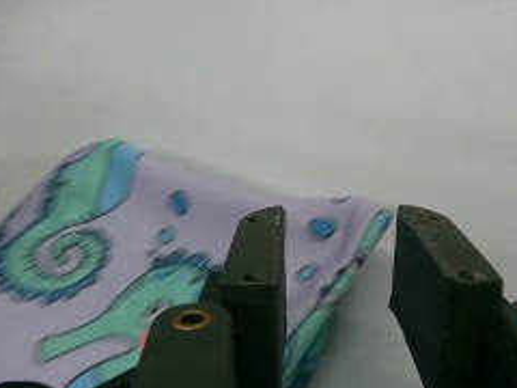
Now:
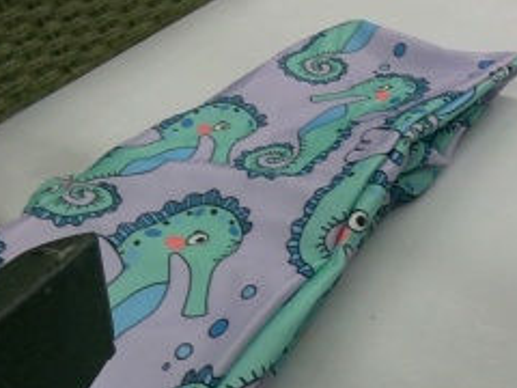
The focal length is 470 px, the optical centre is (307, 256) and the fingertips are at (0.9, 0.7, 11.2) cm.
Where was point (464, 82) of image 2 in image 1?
[290, 308]
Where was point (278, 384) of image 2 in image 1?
out of view
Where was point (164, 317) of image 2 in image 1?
out of view
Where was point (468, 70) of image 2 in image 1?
[297, 255]
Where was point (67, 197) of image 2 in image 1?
out of view
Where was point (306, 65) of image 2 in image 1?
[40, 256]
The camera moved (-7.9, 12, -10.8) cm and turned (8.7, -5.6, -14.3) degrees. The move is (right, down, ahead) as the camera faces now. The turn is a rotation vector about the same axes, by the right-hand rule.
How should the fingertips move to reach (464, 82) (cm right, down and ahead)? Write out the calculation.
In image 1: (290, 308)
Lens distortion: small
With the camera's turn undone = (290, 308) rotated by (-8.7, 5.6, 14.3) degrees = (314, 381)
Shift in y = 381 - 82 = 299 px
Pixels from centre = 381 - 256 = 125 px
Depth = (focal length * move down - pixels from centre * move ahead) / shift = (470 * 12 - 125 * (-10.8)) / 299 = (5640 - (-1350)) / 299 = 6990 / 299 = 23.4 cm
Right of the camera = (x - centre x) * depth / focal length = (464 - 307) * 23.4 / 470 = 7.8 cm
Down from the camera = (y - centre y) * depth / focal length = (82 - 256) * 23.4 / 470 = -8.7 cm
From the fingertips = (right, down, depth) - fingertips = (7.8, -8.7, 23.4) - (0.9, 0.7, 11.2) = (6.9, -9.4, 12.2) cm
Between the fingers? no
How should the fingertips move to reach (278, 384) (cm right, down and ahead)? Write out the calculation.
In image 1: out of view, so can't triangulate
Depth by eye ≈ 16.3 cm
Right of the camera = (x - centre x) * depth / focal length = (278 - 307) * 16.3 / 470 = -1.0 cm
Down from the camera = (y - centre y) * depth / focal length = (384 - 256) * 16.3 / 470 = 4.4 cm
From the fingertips = (right, down, depth) - fingertips = (-1.0, 4.4, 16.3) - (0.9, 0.7, 11.2) = (-1.9, 3.7, 5.1) cm
Between the fingers? no
